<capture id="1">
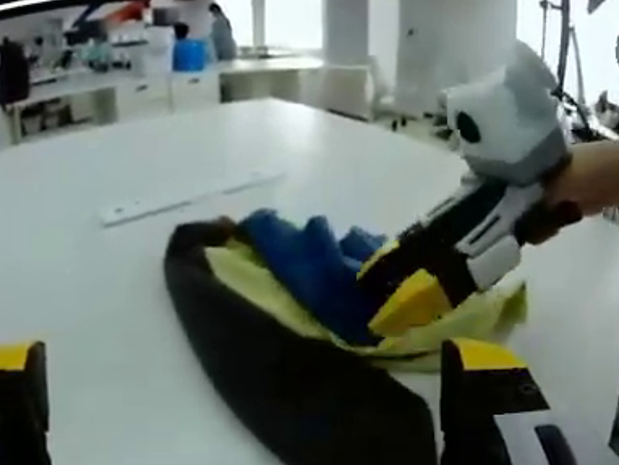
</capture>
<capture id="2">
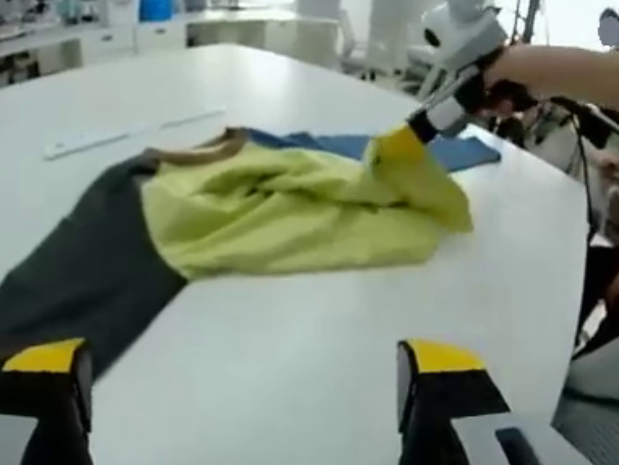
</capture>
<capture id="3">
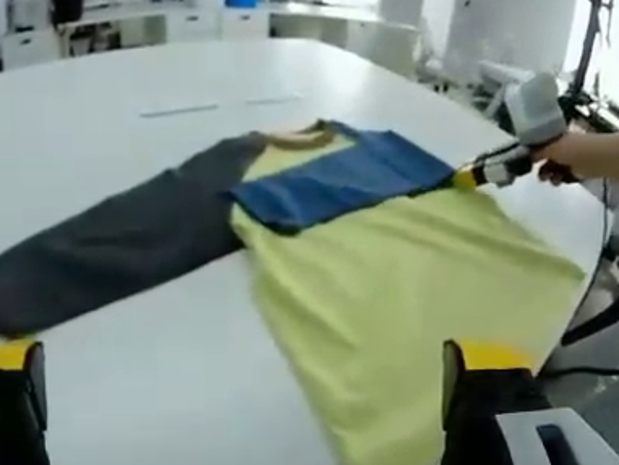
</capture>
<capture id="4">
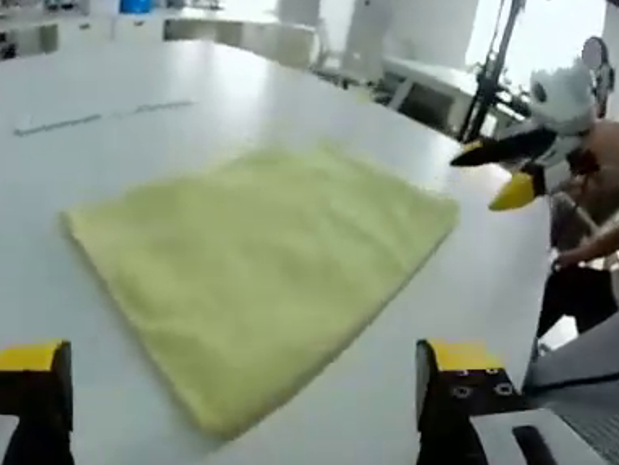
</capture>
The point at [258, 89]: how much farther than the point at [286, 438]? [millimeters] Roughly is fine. 476
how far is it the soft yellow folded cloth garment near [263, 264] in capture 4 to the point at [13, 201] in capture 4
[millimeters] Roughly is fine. 233
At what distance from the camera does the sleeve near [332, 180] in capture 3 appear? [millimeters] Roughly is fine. 375
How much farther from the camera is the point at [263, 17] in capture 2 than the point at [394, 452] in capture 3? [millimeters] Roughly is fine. 2516
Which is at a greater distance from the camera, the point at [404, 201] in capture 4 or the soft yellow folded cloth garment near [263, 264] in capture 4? point at [404, 201] in capture 4
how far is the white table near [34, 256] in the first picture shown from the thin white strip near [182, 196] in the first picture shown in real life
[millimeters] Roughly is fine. 226
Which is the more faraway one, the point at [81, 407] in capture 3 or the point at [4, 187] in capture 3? point at [4, 187] in capture 3
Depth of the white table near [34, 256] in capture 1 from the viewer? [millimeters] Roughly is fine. 305
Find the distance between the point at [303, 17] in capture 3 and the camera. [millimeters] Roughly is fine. 2416
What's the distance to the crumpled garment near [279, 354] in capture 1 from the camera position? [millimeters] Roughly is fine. 231
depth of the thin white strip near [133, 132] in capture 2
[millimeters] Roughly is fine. 420
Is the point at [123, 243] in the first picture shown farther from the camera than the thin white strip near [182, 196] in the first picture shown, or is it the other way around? thin white strip near [182, 196] in the first picture shown
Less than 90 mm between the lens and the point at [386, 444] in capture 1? No
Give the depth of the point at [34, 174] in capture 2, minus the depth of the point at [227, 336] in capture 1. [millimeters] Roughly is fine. 69
